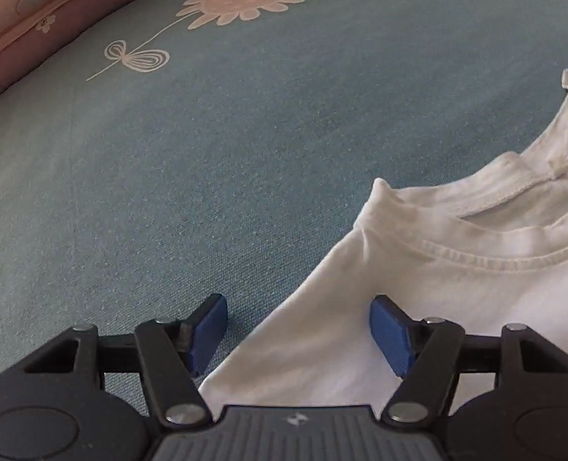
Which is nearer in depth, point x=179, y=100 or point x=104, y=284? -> point x=104, y=284
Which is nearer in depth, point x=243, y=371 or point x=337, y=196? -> point x=243, y=371
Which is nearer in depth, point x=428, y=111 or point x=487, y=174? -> point x=487, y=174
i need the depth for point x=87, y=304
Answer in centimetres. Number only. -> 19
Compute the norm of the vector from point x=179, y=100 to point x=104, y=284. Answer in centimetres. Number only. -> 15
